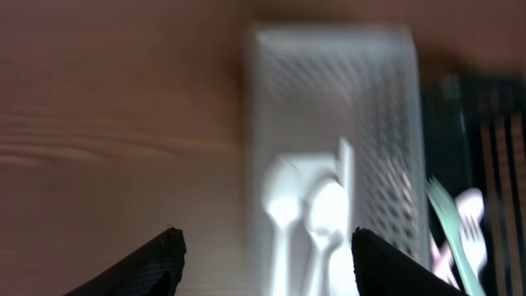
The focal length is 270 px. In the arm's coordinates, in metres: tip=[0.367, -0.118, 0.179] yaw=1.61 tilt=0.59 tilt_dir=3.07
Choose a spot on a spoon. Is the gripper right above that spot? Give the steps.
Spoon: pixel (280, 198)
Spot straight below the gripper: (250, 202)
Offset right in the picture ~ 0.032 m
Offset up in the picture ~ 0.004 m
Picture right, in the arm's axes = (cos(yaw), sin(yaw)) = (cos(1.61), sin(1.61)) = (-0.039, 0.999)
Picture up, in the arm's axes = (-sin(yaw), cos(yaw)) = (-0.999, -0.039)
Move = offset right * picture right + offset up * picture up = 0.032 * (-0.039, 0.999) + 0.004 * (-0.999, -0.039) = (-0.005, 0.032) m
Goal = tip + move = (0.367, -0.118) + (-0.005, 0.032) = (0.362, -0.086) m
Length of the move = sqrt((-0.005)**2 + 0.032**2) = 0.032 m
Lined up (within 0.02 m)? 0.032 >= 0.02, so no
